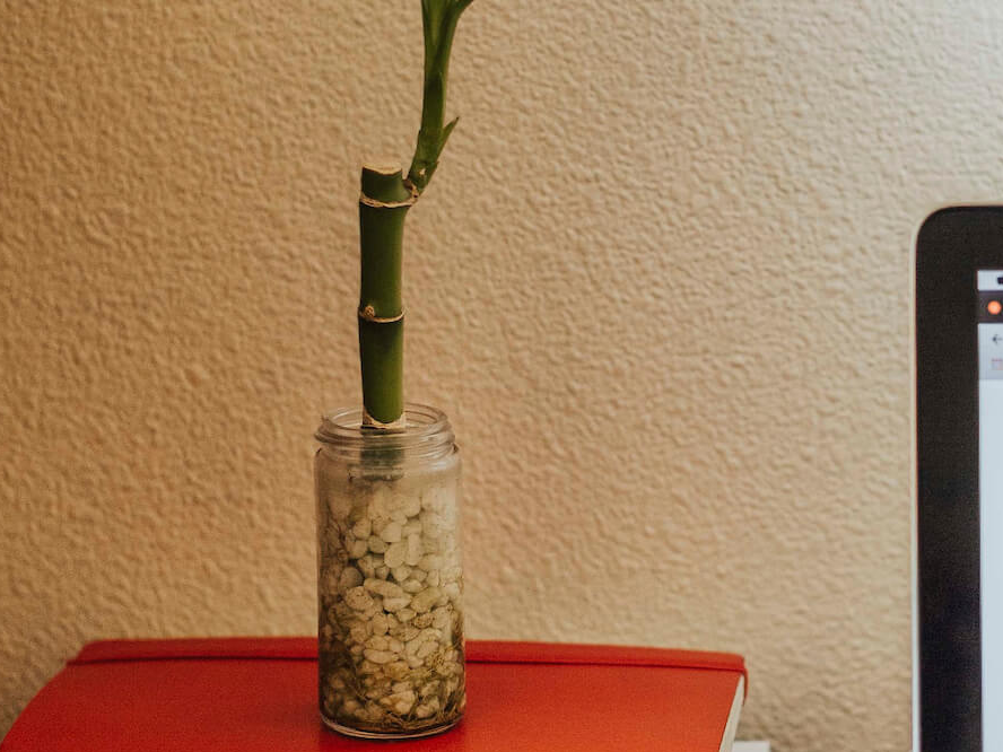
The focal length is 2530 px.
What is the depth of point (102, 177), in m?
0.83
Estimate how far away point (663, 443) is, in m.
0.84
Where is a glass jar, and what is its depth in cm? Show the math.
Position in the image: (390, 577)
Opposite edges: (392, 740), (409, 407)
Span in the image = √((409 - 392)² + (740 - 407)²) = 333 px
True span ≈ 9.8 cm
Distance from the camera = focal length × true span / span in the image = 2530 × 9.8 / 333 = 74.5 cm
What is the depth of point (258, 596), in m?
0.85
